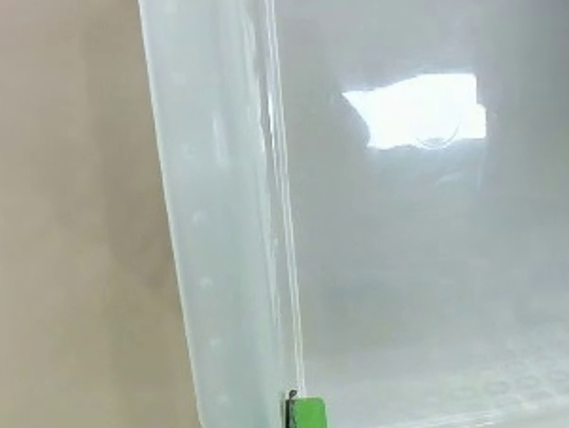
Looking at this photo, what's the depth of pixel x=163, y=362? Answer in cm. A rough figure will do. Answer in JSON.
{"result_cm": 21}
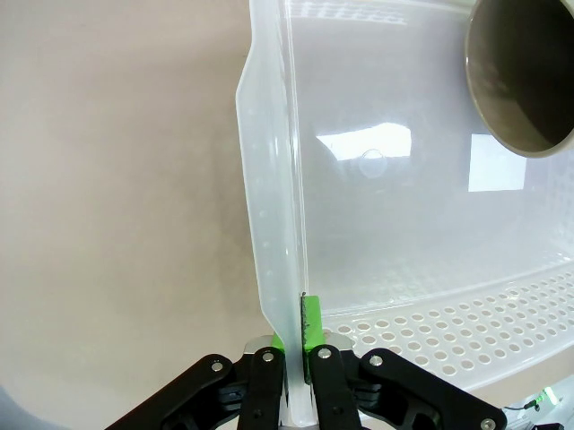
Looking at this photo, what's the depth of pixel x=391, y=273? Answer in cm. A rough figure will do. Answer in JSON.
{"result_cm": 21}
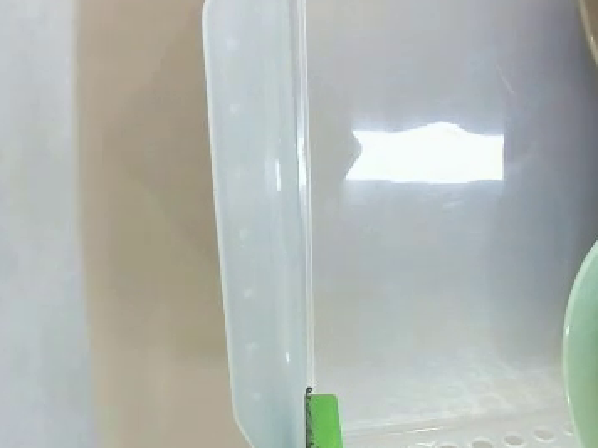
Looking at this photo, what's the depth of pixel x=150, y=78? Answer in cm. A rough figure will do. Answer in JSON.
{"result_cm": 20}
